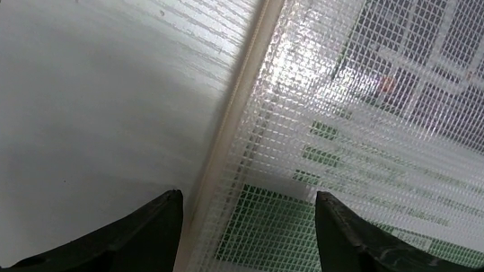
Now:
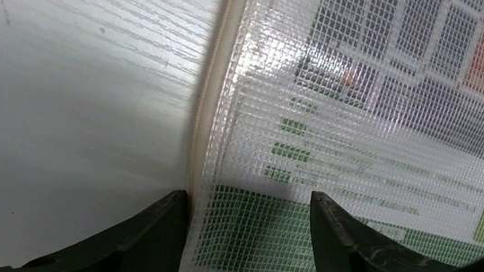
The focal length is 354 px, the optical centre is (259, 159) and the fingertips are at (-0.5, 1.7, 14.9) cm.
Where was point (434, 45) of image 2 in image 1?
[483, 51]
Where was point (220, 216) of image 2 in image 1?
[242, 215]
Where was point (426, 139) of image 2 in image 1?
[462, 149]
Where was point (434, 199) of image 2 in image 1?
[464, 211]
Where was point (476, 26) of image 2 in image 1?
out of view
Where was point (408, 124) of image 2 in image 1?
[445, 133]
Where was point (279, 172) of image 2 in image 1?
[308, 177]
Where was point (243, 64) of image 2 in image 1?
[277, 64]
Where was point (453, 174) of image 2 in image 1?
out of view
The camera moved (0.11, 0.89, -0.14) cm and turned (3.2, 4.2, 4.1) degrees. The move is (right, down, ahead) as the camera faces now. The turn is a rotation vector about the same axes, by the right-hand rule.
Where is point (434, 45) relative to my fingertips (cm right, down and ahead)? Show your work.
In image 1: (483, 51)
Lens distortion: small
With the camera's turn undone = (483, 51) rotated by (-3.2, -4.2, -4.1) degrees = (438, 62)
Disparity in y = 62 - 45 = 17 px
Pixels from centre = 62 - 159 = -97 px
Depth = (focal length · move down - pixels from centre · move ahead) / disparity = (354 · 0.89 - (-97) · (-0.14)) / 17 = (315.06 - 13.58) / 17 = 301.48 / 17 = 17.7 cm
Right of the camera = (x - centre x) · depth / focal length = (434 - 259) · 17.7 / 354 = 8.8 cm
Down from the camera = (y - centre y) · depth / focal length = (45 - 159) · 17.7 / 354 = -5.7 cm
Offset = (right, down, depth) - fingertips = (8.8, -5.7, 17.7) - (-0.5, 1.7, 14.9) = (9.3, -7.4, 2.8) cm
Between the fingers? no
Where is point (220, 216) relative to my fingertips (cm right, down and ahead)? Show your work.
In image 1: (242, 215)
Lens distortion: small
With the camera's turn undone = (242, 215) rotated by (-3.2, -4.2, -4.1) degrees = (220, 238)
Disparity in y = 238 - 216 = 22 px
Pixels from centre = 238 - 159 = 79 px
Depth = (focal length · move down - pixels from centre · move ahead) / disparity = (354 · 0.89 - 79 · (-0.14)) / 22 = (315.06 - (-11.06)) / 22 = 326.12 / 22 = 14.8 cm
Right of the camera = (x - centre x) · depth / focal length = (220 - 259) · 14.8 / 354 = -1.6 cm
Down from the camera = (y - centre y) · depth / focal length = (216 - 159) · 14.8 / 354 = 2.4 cm
Offset = (right, down, depth) - fingertips = (-1.6, 2.4, 14.8) - (-0.5, 1.7, 14.9) = (-1.1, 0.7, -0.1) cm
Between the fingers? yes
